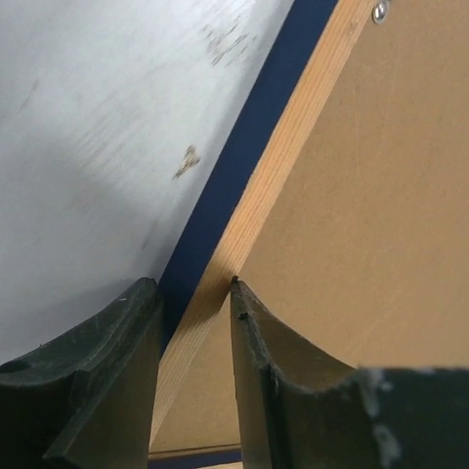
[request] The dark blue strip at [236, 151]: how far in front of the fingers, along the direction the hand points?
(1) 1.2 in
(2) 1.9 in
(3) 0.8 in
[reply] 1
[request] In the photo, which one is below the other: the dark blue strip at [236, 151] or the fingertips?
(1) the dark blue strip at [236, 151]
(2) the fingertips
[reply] 2
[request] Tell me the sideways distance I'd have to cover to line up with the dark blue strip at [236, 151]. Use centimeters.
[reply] 1.5 cm right
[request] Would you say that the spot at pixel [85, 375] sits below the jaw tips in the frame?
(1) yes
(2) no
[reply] 1
